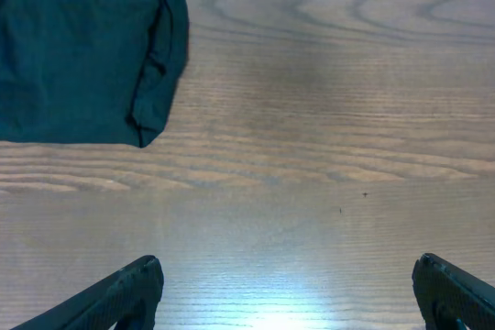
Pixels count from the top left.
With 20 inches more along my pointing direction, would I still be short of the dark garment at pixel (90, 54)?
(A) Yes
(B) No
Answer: B
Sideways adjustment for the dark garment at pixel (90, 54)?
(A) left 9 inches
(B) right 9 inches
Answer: A
